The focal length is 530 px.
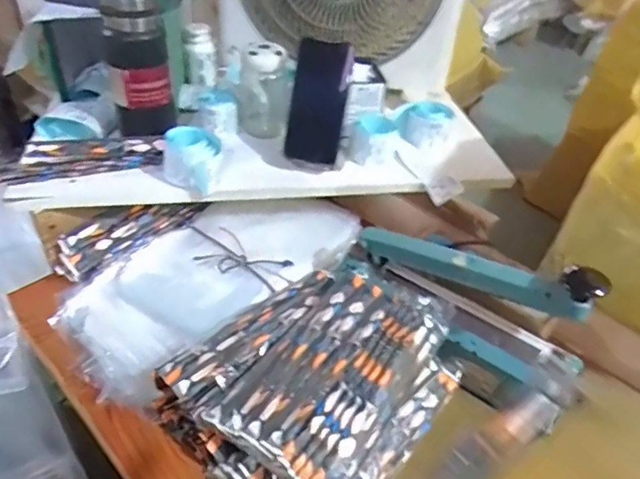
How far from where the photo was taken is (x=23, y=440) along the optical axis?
28.23 inches

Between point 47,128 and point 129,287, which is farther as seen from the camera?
point 47,128

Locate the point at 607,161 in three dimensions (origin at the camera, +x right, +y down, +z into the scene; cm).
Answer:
(32.8, -8.9, 60.8)

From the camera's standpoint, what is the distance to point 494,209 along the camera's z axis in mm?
1932

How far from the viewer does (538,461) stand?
75.5 cm

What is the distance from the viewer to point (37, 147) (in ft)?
2.401

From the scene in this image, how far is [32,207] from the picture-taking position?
2.214ft

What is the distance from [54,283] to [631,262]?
0.717 metres

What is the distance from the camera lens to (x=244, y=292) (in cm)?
67.0

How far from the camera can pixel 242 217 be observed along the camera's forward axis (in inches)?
30.57

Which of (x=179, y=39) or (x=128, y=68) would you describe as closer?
(x=128, y=68)

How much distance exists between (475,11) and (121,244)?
1440 mm

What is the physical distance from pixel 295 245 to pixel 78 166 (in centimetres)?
31.1

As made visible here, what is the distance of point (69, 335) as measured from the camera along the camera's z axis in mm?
647

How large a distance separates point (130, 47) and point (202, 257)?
28.1cm

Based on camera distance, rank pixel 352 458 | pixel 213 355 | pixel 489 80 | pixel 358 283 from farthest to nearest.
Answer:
pixel 489 80, pixel 358 283, pixel 213 355, pixel 352 458

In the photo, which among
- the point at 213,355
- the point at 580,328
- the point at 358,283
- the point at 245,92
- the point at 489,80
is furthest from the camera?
the point at 489,80

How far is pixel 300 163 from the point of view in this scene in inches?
28.94

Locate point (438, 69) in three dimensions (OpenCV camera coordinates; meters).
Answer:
(0.196, -0.282, 0.882)

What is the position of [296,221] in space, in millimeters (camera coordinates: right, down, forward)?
(-34, -26, 771)

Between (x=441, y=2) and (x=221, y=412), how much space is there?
0.662 metres

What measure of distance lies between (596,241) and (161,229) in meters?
0.569

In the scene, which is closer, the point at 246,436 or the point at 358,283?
the point at 246,436
